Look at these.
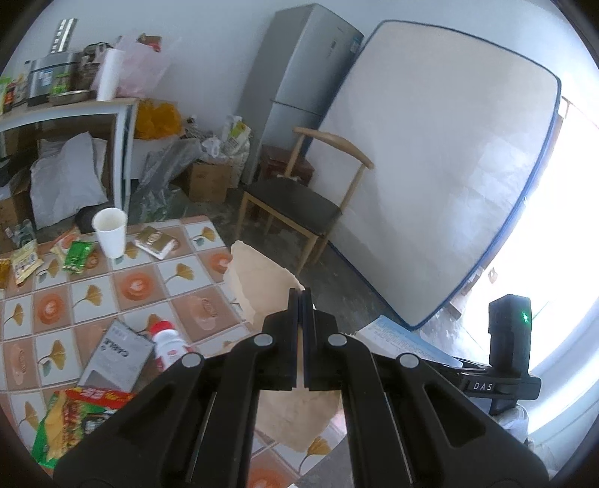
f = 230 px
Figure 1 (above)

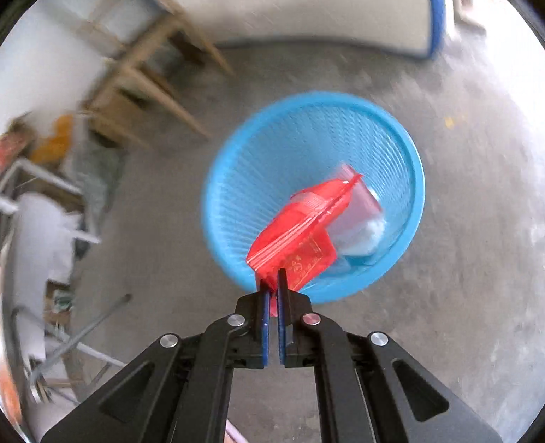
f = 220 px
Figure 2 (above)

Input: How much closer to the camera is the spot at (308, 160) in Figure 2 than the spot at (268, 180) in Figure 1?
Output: 0.7 meters
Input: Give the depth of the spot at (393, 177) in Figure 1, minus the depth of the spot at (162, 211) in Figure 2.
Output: 0.6 meters
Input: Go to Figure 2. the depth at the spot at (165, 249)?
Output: 0.6 meters
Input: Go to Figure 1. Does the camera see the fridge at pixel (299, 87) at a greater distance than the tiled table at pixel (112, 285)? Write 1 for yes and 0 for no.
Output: 1
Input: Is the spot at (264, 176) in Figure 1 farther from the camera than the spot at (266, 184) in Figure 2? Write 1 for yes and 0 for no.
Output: 1
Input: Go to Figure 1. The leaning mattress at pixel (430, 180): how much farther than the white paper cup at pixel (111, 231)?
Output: 0.8 meters
